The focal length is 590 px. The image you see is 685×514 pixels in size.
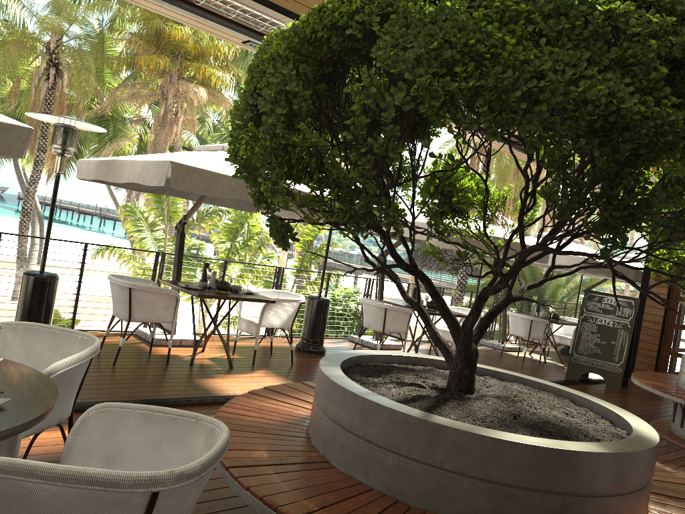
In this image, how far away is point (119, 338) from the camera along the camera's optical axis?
656cm

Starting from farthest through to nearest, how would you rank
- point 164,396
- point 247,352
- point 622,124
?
point 247,352, point 164,396, point 622,124

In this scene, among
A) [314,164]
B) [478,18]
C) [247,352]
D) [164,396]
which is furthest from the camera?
[247,352]

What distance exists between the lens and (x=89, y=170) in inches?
241

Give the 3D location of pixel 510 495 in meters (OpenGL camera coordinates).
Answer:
(0.61, -0.91, -2.16)

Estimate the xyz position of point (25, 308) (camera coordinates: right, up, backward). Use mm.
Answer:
(-2867, -570, -5356)

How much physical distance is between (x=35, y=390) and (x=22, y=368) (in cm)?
30

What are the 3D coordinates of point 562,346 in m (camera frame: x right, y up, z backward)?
(4.26, -1.95, -11.49)

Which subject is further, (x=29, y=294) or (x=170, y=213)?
(x=170, y=213)

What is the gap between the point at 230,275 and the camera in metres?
14.4

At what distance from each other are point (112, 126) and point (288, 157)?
26.7 meters

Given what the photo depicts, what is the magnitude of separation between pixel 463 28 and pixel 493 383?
207 centimetres

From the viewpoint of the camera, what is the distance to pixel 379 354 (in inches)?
137

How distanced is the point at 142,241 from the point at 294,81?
38.7 ft

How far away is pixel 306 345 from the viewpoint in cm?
754

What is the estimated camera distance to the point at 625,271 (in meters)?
9.99

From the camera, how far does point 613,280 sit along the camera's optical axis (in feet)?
6.83

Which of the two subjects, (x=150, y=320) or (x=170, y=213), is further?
(x=170, y=213)

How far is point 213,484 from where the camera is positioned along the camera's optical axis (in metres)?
3.33

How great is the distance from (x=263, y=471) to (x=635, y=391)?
8.21 m

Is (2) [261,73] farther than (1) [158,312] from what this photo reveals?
No

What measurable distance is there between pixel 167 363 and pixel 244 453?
3546 millimetres

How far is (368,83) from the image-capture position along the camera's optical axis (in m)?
1.76
